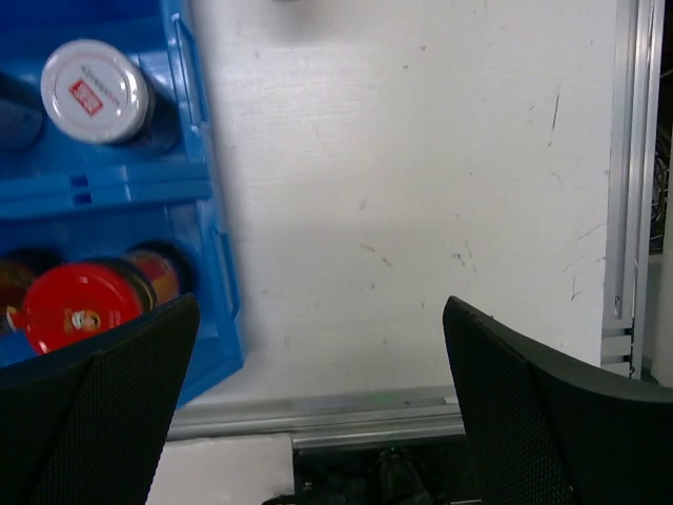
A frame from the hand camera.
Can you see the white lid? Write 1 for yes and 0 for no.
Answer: 1
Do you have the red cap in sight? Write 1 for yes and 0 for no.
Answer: 1
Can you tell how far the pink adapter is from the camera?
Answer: Pink adapter not found
